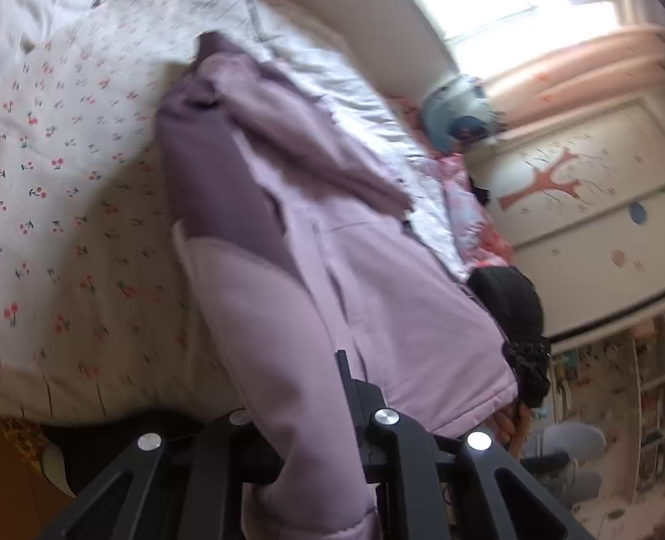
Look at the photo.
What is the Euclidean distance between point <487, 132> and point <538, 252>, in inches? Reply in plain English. The estimated distance from point <538, 252> to point <487, 132> is 29.2 inches.
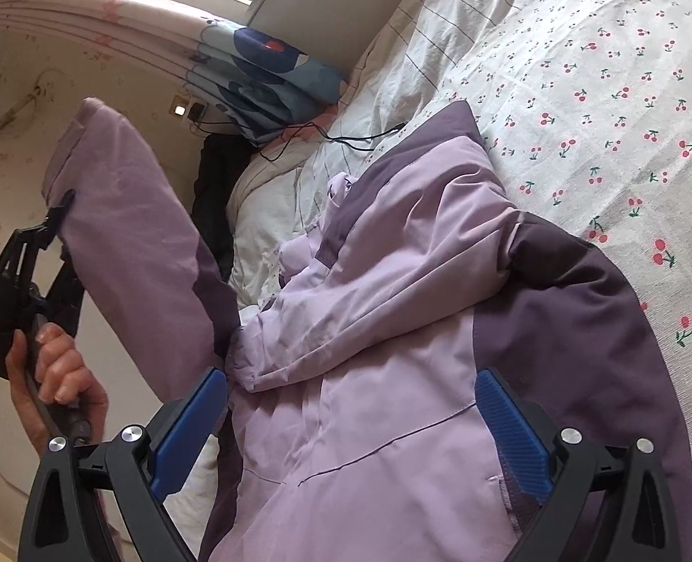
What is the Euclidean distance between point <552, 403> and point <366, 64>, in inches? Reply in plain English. The estimated distance from point <366, 64> to point <552, 403> is 32.7 inches.
